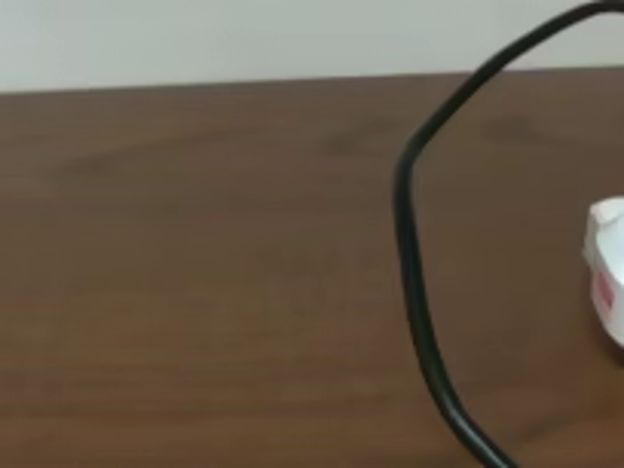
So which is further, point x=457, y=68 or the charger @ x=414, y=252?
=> point x=457, y=68
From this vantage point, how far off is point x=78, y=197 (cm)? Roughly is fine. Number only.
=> 51
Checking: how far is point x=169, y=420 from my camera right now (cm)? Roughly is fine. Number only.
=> 36
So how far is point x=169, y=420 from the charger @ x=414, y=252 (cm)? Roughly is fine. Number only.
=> 14
